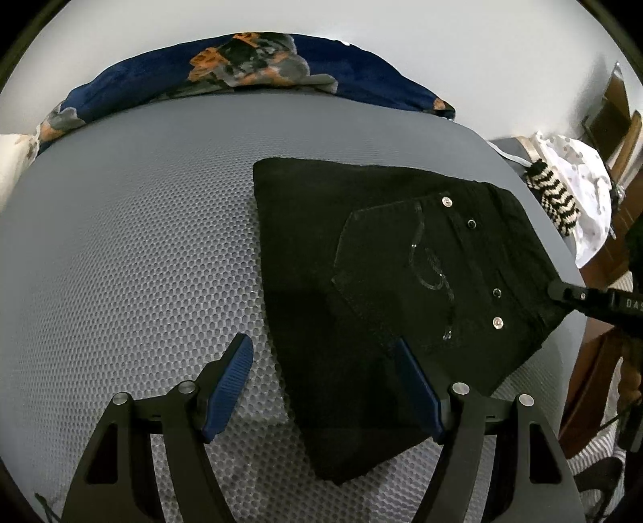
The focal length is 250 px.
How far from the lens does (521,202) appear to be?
0.373 m

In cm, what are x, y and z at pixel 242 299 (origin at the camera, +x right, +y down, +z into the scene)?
(-5.4, 1.9, 16.4)

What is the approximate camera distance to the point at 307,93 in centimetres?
38.6

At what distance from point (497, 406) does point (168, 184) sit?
290 millimetres

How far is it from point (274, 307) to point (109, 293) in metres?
0.135

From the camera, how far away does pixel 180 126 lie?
26.3 centimetres

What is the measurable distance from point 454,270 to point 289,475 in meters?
0.180

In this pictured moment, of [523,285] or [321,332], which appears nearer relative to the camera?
[321,332]

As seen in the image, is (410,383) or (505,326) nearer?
(410,383)

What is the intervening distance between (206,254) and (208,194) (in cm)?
6.7

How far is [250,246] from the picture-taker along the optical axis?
0.187 m

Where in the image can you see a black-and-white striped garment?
(555, 197)

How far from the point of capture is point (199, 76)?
0.955ft

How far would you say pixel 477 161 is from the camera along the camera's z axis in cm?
40.0

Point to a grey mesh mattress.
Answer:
(133, 249)

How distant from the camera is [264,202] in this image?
0.173m

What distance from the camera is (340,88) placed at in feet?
1.252

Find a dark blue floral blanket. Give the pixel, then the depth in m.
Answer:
(249, 68), 0.314 m

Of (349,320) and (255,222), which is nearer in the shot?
(349,320)

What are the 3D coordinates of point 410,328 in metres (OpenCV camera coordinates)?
(0.056, 0.035, 0.147)
